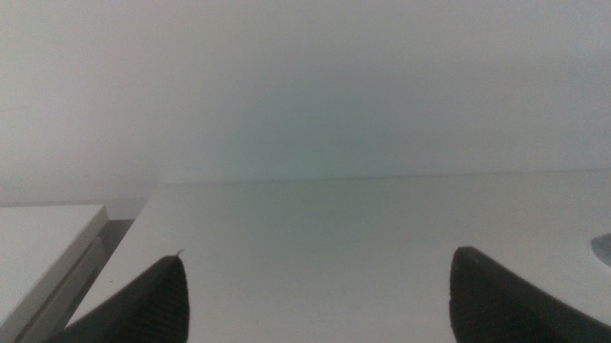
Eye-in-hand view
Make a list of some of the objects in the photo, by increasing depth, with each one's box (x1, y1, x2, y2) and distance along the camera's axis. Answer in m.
1. white drawer cabinet: [71, 171, 611, 343], 0.463 m
2. white drawer cabinet: [0, 205, 108, 343], 0.488 m

